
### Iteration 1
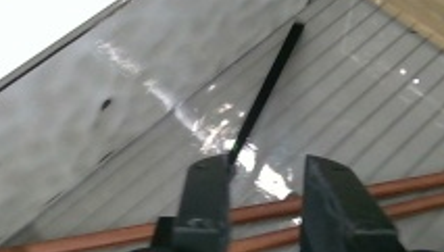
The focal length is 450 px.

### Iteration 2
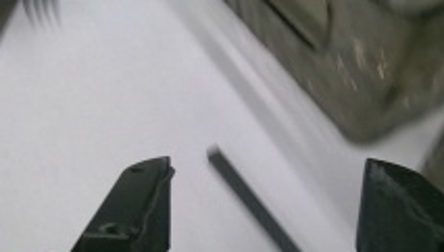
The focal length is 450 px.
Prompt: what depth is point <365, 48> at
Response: about 17.3 cm

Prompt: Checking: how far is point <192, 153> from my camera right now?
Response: about 21.4 cm

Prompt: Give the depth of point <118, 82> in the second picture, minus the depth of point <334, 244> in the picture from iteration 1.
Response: 16.6 cm

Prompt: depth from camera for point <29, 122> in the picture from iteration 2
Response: about 23.2 cm

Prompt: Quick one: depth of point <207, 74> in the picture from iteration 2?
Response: about 24.5 cm

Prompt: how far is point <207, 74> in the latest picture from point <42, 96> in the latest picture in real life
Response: about 8.8 cm

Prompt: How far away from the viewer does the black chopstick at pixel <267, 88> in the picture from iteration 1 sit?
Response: about 22.7 cm

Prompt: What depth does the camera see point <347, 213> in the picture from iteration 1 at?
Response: about 7.9 cm

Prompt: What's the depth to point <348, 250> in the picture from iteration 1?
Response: about 7.3 cm

